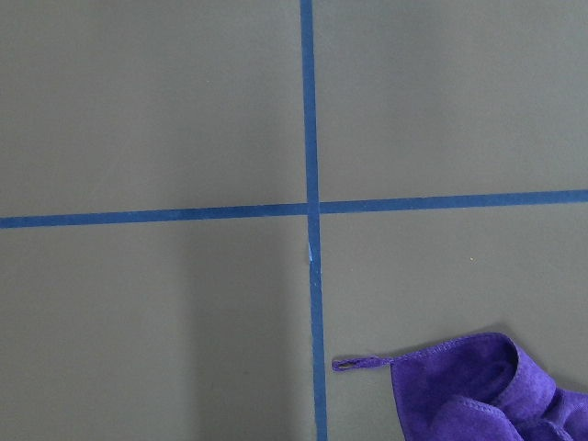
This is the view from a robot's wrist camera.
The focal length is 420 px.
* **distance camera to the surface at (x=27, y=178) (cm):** 38.4
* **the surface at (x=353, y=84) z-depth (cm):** 35.2
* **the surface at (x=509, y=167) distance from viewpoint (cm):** 34.0
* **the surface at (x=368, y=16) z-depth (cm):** 35.0
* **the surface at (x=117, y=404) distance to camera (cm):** 37.7
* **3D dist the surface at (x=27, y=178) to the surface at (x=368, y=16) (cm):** 33.2
